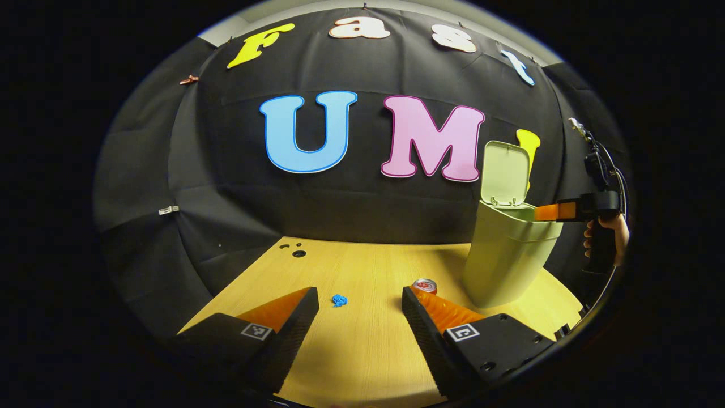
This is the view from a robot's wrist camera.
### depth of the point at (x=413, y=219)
approx. 65.4 centimetres

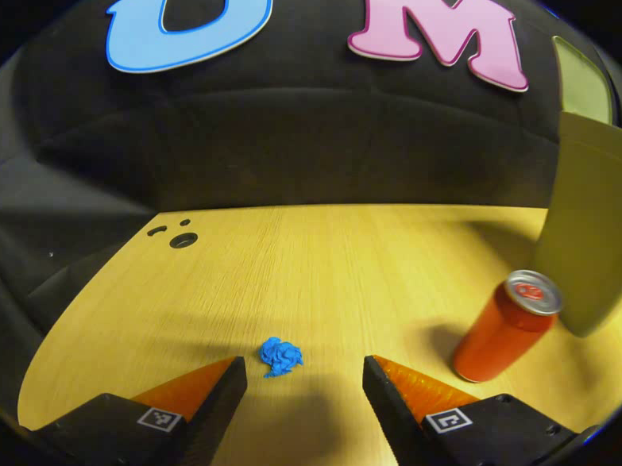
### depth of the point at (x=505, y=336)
approx. 13.3 centimetres

